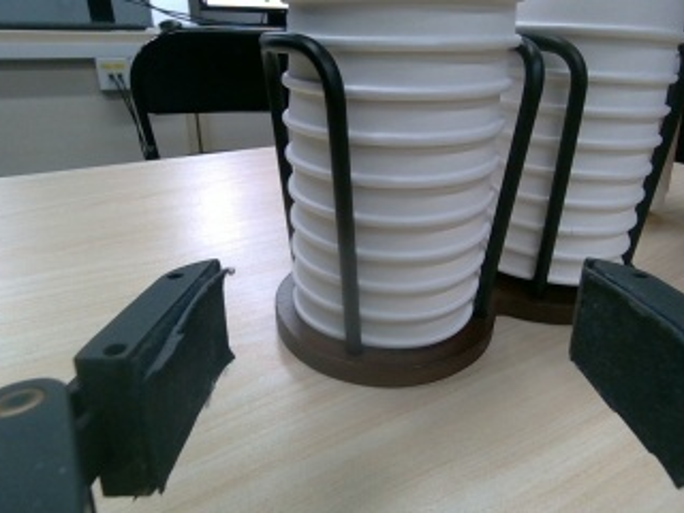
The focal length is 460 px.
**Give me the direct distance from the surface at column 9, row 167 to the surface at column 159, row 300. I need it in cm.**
158.7

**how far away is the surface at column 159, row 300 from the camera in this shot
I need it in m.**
0.080

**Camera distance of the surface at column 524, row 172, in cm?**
21.3

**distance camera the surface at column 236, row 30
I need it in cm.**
88.3

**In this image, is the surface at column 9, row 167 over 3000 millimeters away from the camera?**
no

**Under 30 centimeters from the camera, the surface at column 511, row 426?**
yes

